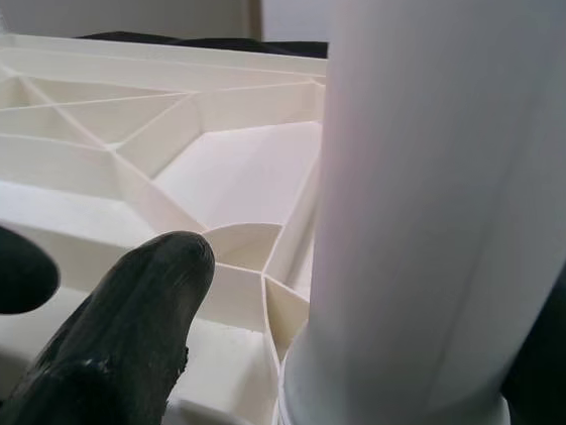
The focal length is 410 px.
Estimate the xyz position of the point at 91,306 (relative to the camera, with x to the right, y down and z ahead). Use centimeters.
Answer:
(-3.0, 1.5, 6.5)

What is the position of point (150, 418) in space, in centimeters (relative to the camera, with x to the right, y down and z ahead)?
(-2.1, 3.2, 6.5)

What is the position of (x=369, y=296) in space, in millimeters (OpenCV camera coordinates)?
(12, 12, 57)

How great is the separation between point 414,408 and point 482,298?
0.074 ft

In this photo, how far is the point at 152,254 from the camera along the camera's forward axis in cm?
7.7

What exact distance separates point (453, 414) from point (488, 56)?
0.179ft

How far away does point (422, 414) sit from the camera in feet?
0.211

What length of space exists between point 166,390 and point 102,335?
1.8 cm

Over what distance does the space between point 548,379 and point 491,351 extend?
0.034 ft

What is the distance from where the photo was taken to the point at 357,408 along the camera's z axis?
0.067 m

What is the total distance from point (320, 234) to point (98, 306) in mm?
36

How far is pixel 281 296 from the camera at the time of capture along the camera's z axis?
0.133 m

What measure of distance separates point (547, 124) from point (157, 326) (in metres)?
0.062

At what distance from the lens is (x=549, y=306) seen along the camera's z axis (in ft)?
0.204

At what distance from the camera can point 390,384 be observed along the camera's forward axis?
2.43 inches

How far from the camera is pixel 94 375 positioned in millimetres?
57

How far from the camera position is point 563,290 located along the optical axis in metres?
0.062

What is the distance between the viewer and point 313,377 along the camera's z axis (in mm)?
72
